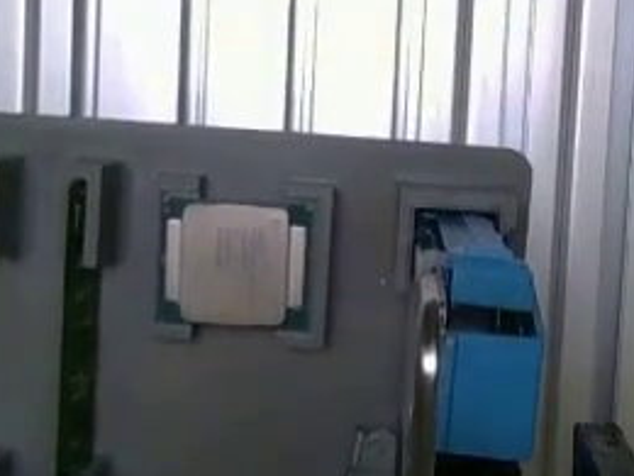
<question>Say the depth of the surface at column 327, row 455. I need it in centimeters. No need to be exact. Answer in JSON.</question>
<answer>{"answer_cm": 36}</answer>
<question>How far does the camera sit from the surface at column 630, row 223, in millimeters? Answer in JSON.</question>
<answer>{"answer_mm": 348}</answer>
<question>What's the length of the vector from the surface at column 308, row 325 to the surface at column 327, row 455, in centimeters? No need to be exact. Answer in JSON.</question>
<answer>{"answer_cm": 5}</answer>
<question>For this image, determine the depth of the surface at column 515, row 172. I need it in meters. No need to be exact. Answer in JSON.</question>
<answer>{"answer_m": 0.34}</answer>
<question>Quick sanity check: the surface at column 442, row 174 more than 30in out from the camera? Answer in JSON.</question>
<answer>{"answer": false}</answer>
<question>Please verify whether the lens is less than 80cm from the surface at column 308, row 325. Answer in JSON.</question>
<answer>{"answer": true}</answer>
